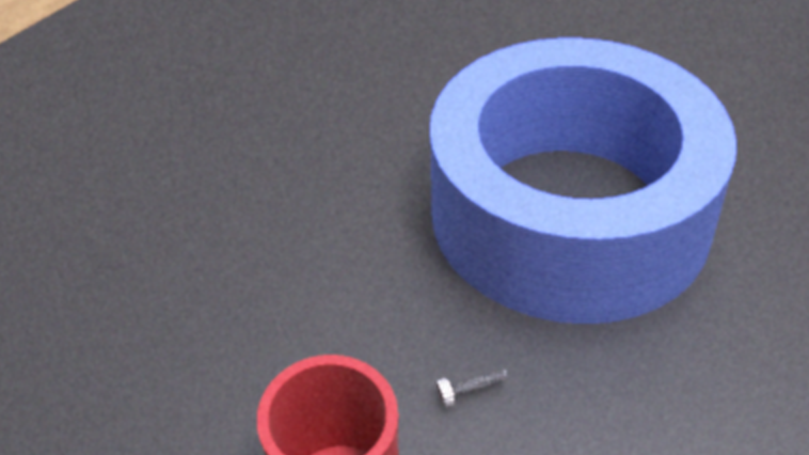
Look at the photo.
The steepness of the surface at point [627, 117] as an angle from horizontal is 90 degrees.
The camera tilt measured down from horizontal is 48 degrees.
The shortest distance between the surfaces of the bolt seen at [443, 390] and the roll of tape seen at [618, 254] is 3.0 cm.
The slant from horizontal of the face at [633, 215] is 0 degrees.
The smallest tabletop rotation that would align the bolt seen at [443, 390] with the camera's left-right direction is 20 degrees.
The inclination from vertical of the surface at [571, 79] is 0 degrees.
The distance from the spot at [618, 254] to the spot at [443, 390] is 7.6 cm.
